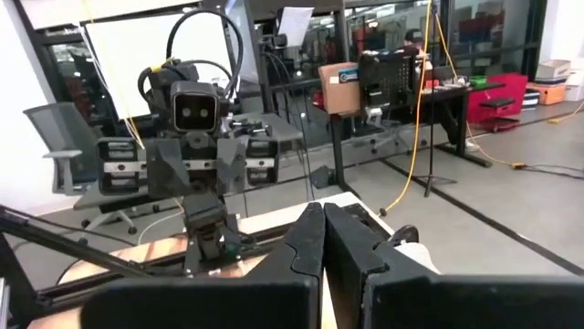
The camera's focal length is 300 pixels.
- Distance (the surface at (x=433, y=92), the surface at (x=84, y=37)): 3.14 meters
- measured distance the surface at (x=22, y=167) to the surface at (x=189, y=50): 1.86 meters
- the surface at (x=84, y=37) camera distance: 2.65 meters
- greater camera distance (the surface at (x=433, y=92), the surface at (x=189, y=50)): The surface at (x=189, y=50)
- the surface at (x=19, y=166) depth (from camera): 2.65 meters
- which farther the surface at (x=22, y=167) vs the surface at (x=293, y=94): The surface at (x=293, y=94)
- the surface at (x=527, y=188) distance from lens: 2.33 meters
